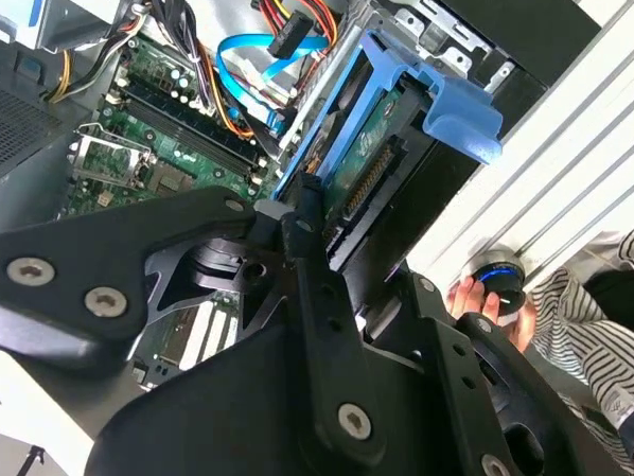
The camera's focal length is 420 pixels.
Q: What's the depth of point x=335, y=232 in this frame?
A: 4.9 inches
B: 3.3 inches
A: A: 4.9 inches
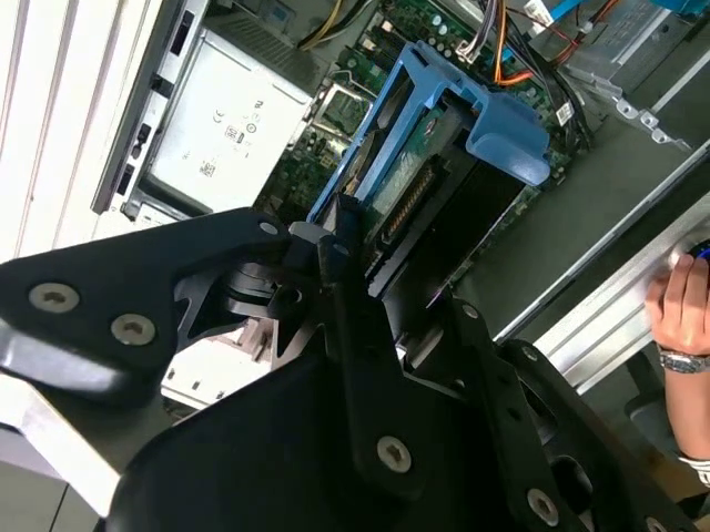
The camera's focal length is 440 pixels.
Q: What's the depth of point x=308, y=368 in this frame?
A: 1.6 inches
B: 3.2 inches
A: B: 3.2 inches
